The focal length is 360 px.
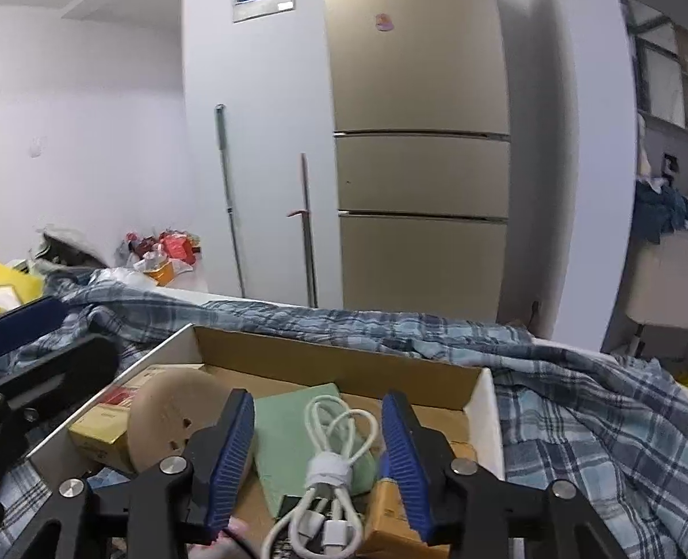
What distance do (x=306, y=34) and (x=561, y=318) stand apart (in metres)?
1.566

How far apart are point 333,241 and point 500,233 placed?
839 millimetres

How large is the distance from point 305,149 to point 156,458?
155.6cm

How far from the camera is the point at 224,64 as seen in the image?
1.458 m

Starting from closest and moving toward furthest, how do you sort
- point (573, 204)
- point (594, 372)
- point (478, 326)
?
point (594, 372)
point (478, 326)
point (573, 204)

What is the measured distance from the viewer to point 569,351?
23.5cm

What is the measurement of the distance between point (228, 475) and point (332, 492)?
0.293 feet

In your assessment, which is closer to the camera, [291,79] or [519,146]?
[519,146]

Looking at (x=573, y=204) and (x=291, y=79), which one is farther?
(x=291, y=79)

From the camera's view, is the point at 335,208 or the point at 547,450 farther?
the point at 335,208

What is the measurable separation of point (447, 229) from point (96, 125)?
110.71 inches

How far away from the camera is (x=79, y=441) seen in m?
0.149

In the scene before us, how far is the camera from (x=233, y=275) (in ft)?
6.077

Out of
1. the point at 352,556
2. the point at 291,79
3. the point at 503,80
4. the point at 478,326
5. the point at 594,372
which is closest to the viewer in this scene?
the point at 352,556

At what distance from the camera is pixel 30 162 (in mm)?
1639

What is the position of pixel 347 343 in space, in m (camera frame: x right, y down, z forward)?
(0.003, 0.056, 0.306)

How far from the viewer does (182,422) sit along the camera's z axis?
0.160m

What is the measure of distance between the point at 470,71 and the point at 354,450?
102.0 centimetres

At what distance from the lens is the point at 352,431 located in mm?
194

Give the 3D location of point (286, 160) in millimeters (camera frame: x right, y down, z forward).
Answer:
(-260, -557, 1571)

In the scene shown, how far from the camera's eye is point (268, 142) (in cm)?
156.0

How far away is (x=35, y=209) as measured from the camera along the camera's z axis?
175.2cm

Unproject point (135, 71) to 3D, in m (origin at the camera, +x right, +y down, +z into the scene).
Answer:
(-1.829, -1.968, 2.403)
